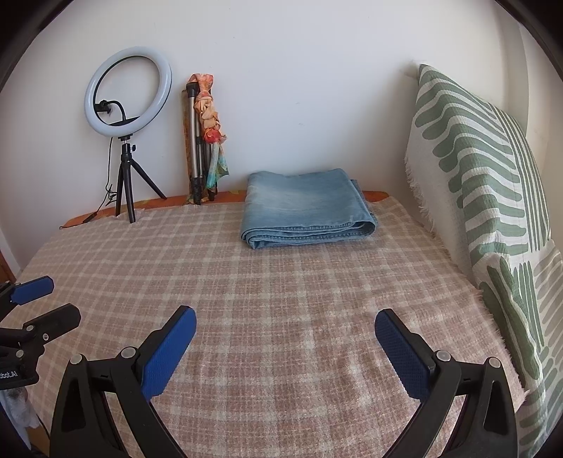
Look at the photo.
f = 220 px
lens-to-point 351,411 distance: 0.162 m
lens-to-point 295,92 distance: 0.438 m
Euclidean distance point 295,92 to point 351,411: 0.605 m
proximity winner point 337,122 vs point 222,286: point 222,286
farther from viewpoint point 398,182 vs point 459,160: point 398,182
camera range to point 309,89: 0.433 m
